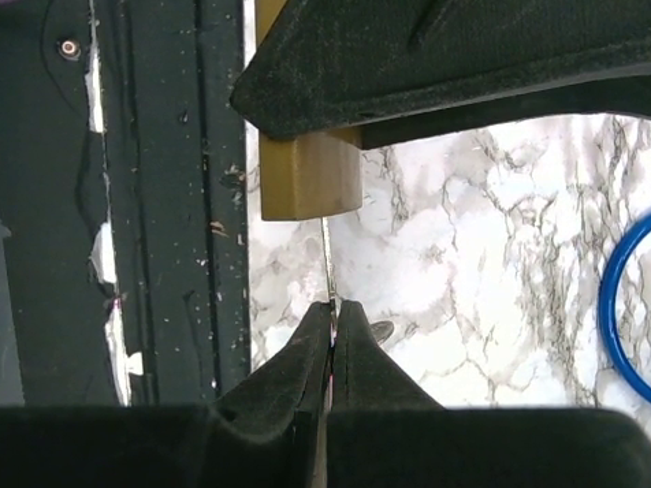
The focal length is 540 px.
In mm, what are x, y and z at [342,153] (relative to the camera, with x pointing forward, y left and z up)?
(133, -4, 22)

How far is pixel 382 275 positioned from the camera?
1.327 ft

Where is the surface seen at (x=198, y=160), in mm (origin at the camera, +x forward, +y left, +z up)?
(365, 84, 56)

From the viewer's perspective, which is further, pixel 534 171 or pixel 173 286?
pixel 534 171

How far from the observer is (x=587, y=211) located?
436mm

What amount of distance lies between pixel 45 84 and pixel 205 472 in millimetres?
359

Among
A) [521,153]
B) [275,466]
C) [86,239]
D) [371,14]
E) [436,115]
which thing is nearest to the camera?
[275,466]

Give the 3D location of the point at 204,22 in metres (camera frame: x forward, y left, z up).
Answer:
(0.354, 0.079, 0.145)

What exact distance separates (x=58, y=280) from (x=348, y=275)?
0.635ft

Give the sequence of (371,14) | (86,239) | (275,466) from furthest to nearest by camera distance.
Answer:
1. (86,239)
2. (371,14)
3. (275,466)

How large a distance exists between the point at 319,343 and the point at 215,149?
282 millimetres

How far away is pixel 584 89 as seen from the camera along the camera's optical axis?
0.14m

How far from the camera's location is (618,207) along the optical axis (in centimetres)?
44.2

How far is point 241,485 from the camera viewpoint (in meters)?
0.04

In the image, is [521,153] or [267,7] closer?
[267,7]

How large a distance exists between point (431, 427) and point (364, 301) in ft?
1.23

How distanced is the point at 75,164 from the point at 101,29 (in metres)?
0.09

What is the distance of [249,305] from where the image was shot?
386 mm

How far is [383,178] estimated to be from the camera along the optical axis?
0.39 meters

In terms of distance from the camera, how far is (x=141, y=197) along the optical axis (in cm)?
36.0

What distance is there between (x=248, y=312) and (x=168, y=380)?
7.2 cm

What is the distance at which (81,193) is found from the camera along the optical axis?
350 mm

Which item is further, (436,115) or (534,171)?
(534,171)
